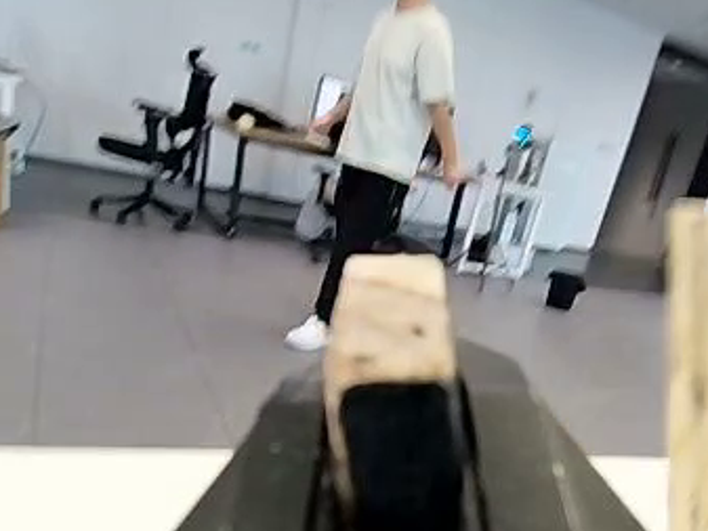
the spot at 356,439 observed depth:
2.6in
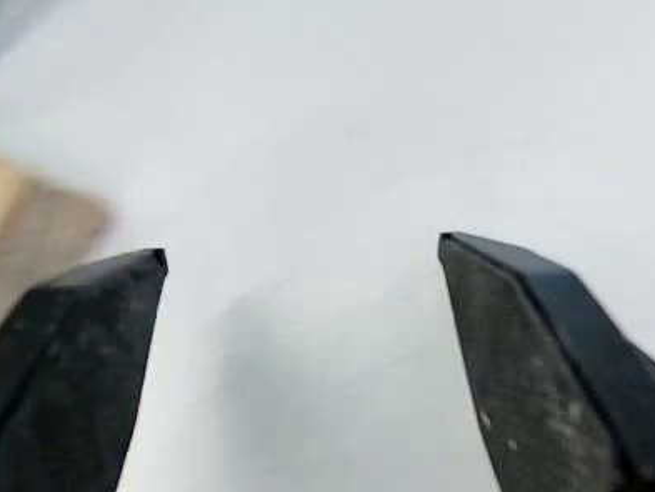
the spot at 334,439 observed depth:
4.2in
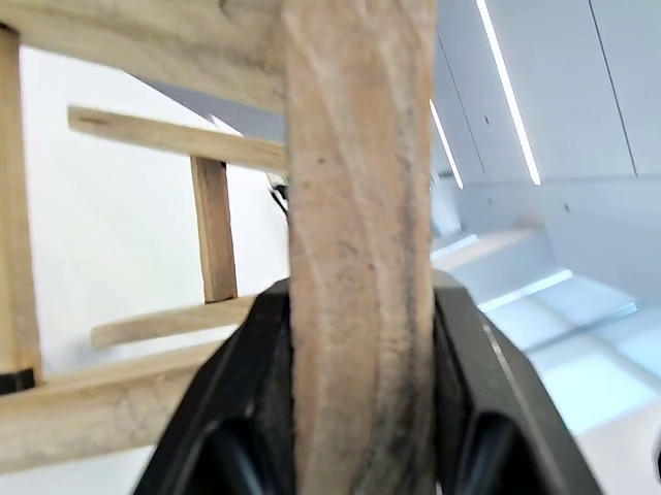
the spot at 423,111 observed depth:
2.5in
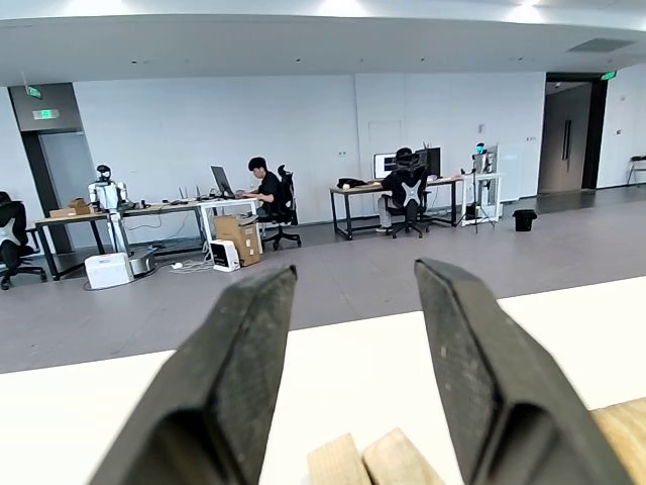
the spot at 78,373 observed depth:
14.8in
